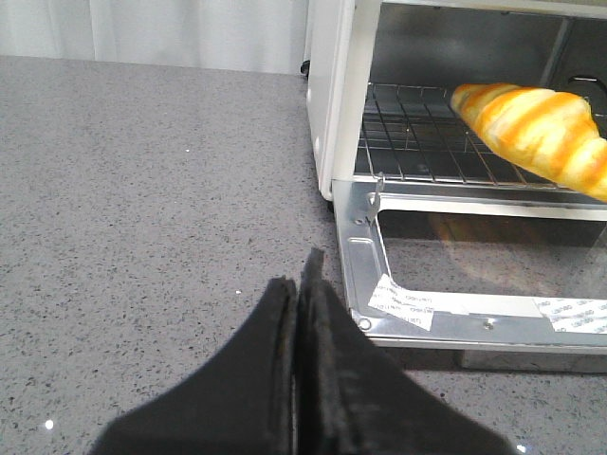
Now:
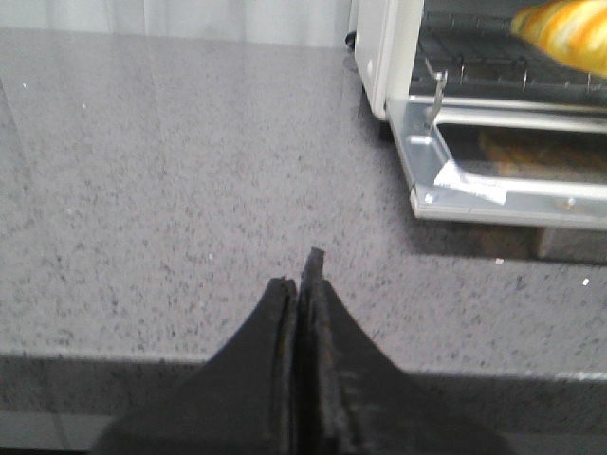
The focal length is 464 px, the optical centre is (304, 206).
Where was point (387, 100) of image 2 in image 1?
[333, 182]
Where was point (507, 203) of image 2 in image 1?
[433, 327]
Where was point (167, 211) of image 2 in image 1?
[116, 326]
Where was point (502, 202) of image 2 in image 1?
[428, 328]
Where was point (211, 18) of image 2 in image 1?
[164, 44]
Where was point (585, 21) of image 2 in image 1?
[515, 118]
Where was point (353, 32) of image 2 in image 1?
[308, 63]
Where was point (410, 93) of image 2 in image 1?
[355, 173]
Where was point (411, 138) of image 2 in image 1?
[351, 240]
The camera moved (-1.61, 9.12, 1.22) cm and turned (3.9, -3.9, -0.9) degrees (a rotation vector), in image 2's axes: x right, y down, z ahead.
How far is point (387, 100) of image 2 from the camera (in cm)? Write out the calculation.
Match in image 1: (333, 182)
Lens distortion: small
Corrected for the turn = (333, 182) rotated by (-3.9, 3.9, 0.9) degrees = (365, 214)
Shift in y = 214 − 100 = 114 px
Pixels from centre = 214 − 206 = 8 px
Depth = (focal length × move down − pixels from centre × move ahead) ÷ shift = (464 × 9.12 − 8 × 1.22) ÷ 114 = (4231.68 − 9.76) ÷ 114 = 4221.92 ÷ 114 = 37.0 cm
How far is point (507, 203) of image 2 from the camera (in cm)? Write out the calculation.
Match in image 1: (433, 327)
Lens distortion: small
Corrected for the turn = (433, 327) rotated by (-3.9, 3.9, 0.9) degrees = (469, 367)
Shift in y = 367 − 203 = 164 px
Pixels from centre = 367 − 206 = 161 px
Depth = (focal length × move down − pixels from centre × move ahead) ÷ shift = (464 × 9.12 − 161 × 1.22) ÷ 164 = (4231.68 − 196.42) ÷ 164 = 4035.26 ÷ 164 = 24.6 cm
